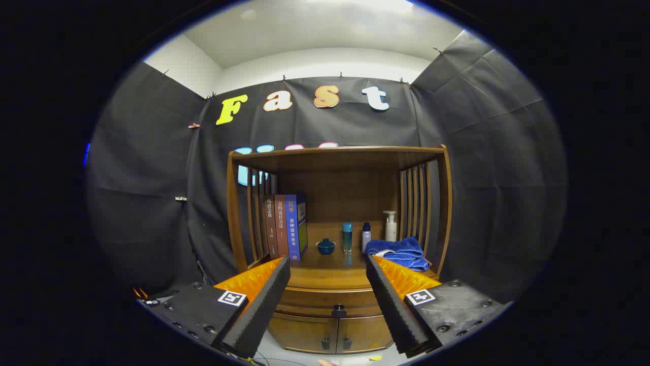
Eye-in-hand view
i need the depth for the point at (297, 107)
Options: 569 mm | 2403 mm | 1169 mm
-> 1169 mm
Which of these two is further from the camera: the book at pixel (292, 226), the drawer at pixel (332, 301)?
Options: the book | the drawer
-> the book
What is the Euclidean distance between the drawer at pixel (332, 301) and the towel at pixel (400, 252)?
Options: 238 mm | 519 mm | 109 mm | 1132 mm
-> 238 mm
Using depth, how far is the point at (404, 152) from the book at pixel (292, 226)?
Options: 427 mm | 922 mm | 628 mm
-> 427 mm
depth of the towel at pixel (400, 252)
Options: 206 mm | 406 mm
-> 406 mm
Let me know the depth of the point at (230, 284).
Options: 77 mm | 158 mm
-> 77 mm
depth from camera for the point at (341, 261)
Options: 512 mm | 3503 mm | 972 mm | 1845 mm
-> 512 mm
